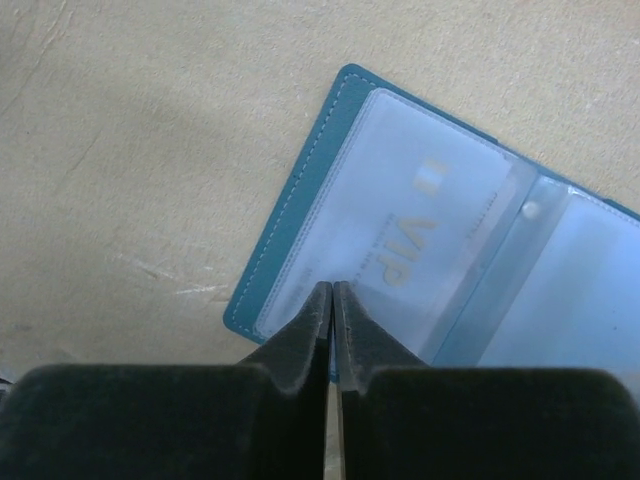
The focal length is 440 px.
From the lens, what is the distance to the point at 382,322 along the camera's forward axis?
6.09 inches

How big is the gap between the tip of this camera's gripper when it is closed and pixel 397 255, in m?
0.026

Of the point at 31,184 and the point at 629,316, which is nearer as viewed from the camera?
the point at 629,316

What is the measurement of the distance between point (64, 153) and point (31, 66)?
33 millimetres

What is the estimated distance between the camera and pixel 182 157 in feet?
0.524

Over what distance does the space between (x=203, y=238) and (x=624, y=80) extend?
157 millimetres

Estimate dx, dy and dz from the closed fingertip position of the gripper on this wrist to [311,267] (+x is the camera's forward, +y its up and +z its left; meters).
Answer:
(0.008, 0.008, 0.008)

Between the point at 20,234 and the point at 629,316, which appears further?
the point at 20,234

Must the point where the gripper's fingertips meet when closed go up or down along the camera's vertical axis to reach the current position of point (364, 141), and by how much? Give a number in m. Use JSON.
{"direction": "up", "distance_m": 0.052}

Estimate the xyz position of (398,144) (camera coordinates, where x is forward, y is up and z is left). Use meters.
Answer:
(0.150, 0.033, -0.027)

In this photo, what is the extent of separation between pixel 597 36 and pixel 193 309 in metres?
0.172

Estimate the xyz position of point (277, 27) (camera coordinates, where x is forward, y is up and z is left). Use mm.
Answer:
(152, 74, 15)

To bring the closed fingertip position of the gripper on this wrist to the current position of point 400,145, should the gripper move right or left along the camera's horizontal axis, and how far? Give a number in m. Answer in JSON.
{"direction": "right", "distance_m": 0.023}

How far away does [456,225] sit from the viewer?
14.9cm

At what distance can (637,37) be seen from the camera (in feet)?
0.464

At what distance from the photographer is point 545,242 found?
0.146 m

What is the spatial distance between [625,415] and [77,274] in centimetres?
17.9

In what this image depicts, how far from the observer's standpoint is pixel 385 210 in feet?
0.498

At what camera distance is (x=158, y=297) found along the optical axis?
0.546 feet

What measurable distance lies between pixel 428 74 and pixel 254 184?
7.2 cm

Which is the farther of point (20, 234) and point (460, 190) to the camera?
point (20, 234)

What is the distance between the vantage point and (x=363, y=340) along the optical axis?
0.302ft

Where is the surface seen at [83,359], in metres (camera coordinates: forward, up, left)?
(0.172, -0.047, 0.093)

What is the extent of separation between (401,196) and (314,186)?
0.101 ft

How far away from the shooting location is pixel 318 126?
0.502ft
